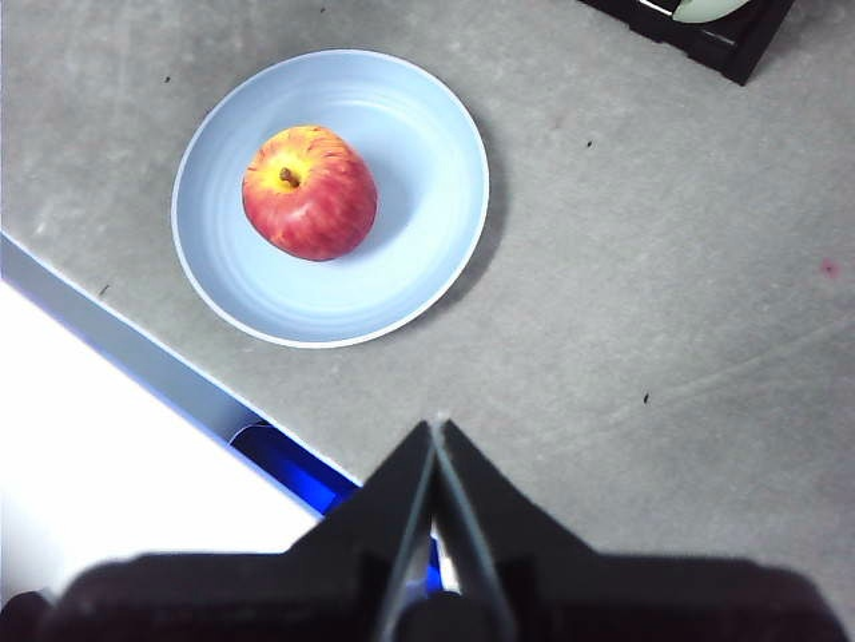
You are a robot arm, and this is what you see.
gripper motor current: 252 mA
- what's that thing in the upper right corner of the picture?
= it's part of a black rack or tray-like object with something pale green in it, cut off by the edge of the photo.
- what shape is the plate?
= the plate is round.
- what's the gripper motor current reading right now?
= 252 mA
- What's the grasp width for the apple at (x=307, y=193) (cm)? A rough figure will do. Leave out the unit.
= 8
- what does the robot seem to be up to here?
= probably picking up or placing fruit
